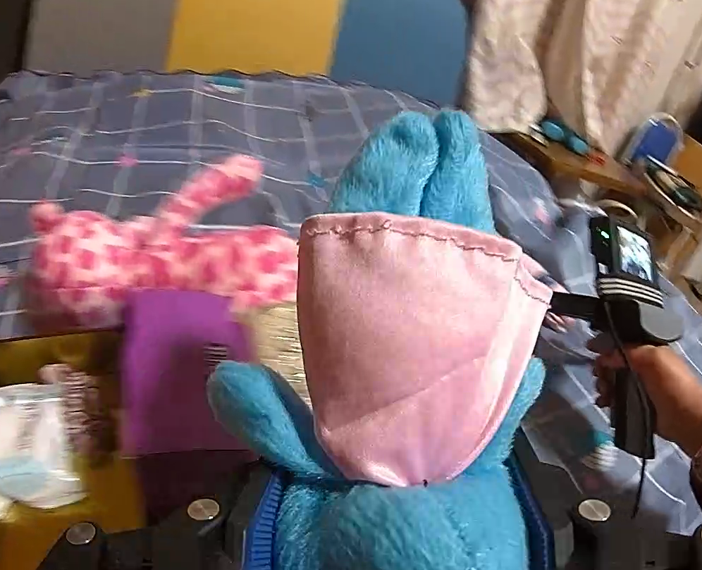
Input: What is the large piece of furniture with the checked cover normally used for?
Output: It is normally used for sleeping or resting.
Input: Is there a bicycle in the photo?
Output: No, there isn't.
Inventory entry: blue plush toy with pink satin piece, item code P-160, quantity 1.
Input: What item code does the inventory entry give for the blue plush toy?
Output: The item code for the blue plush toy is P-160.
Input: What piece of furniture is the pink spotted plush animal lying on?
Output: Bed
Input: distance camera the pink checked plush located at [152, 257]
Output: 0.294 metres.
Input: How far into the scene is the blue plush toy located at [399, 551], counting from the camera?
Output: 0.065 metres.
